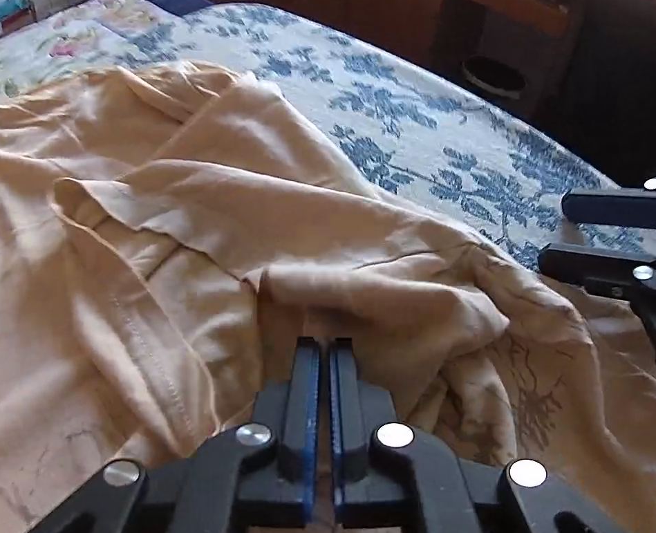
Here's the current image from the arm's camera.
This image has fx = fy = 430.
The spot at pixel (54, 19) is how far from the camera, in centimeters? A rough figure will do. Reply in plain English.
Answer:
That's 88 centimeters.
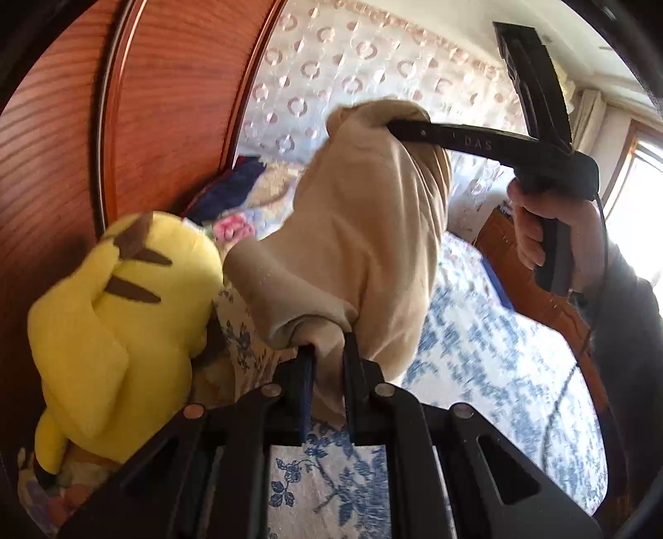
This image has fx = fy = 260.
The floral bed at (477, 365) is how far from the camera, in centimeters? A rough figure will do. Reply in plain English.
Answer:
That's 25 centimeters.
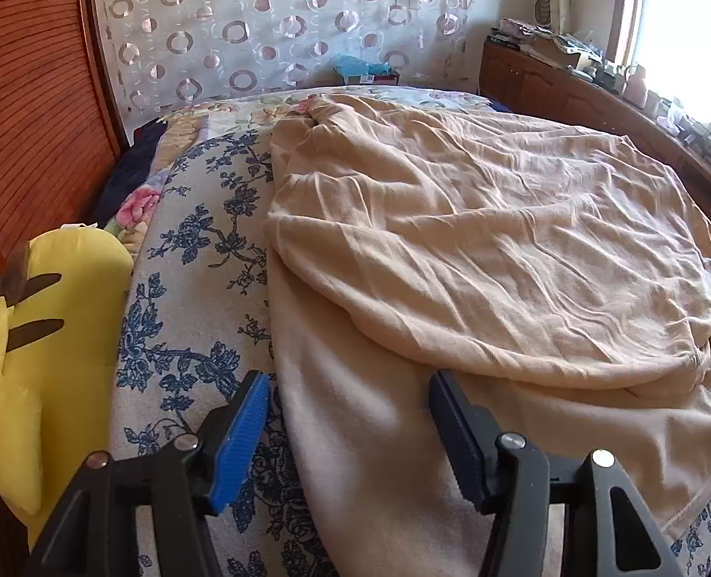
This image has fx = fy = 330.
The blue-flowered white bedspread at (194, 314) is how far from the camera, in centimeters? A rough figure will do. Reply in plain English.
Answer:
That's 14 centimeters.
